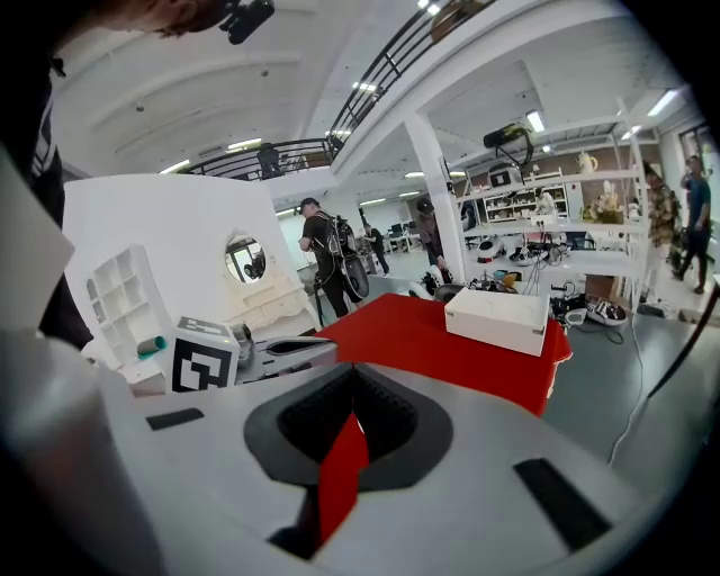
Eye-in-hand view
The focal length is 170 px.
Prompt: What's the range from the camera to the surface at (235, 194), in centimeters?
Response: 165.8 cm.

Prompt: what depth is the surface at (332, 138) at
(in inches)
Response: 134.4 in.

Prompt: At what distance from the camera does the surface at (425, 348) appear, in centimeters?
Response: 42.2 cm.

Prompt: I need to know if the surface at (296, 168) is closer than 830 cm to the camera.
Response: Yep.

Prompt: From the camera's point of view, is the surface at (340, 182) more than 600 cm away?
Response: Nope.

